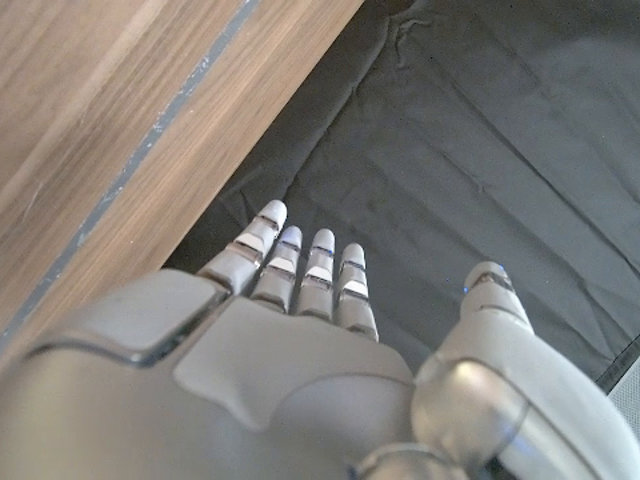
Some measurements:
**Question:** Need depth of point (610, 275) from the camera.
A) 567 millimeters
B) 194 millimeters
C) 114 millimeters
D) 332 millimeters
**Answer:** A)

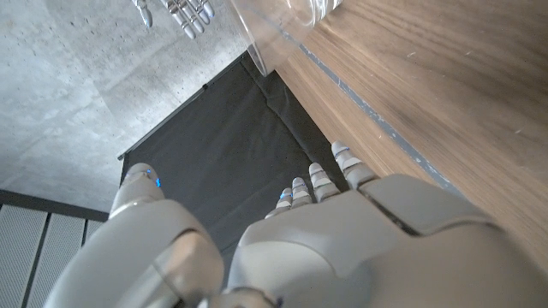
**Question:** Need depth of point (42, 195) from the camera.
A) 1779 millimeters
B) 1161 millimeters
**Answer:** B)

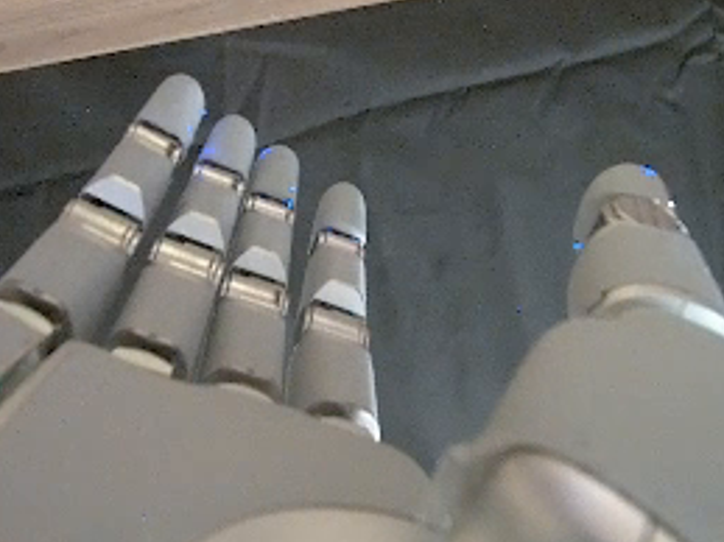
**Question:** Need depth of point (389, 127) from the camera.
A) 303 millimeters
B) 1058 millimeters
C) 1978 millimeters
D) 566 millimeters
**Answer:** D)

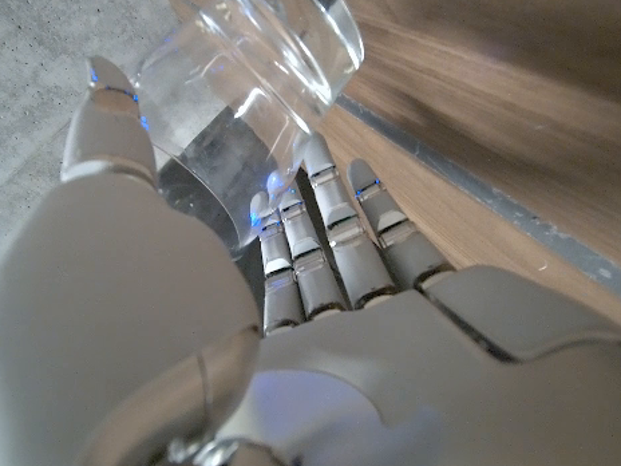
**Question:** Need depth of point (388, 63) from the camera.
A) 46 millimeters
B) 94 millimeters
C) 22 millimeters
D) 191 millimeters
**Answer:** D)

